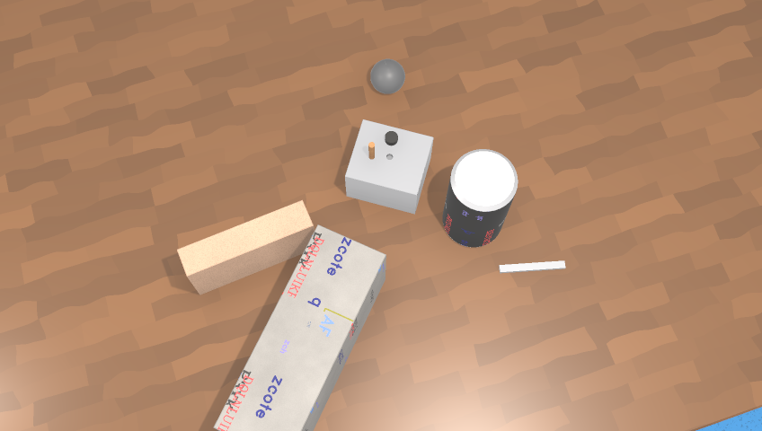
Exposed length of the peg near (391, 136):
7 mm
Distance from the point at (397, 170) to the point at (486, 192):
117 mm
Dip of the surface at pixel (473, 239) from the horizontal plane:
90 degrees
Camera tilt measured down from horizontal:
70 degrees
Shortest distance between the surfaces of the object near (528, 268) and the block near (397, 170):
108 mm
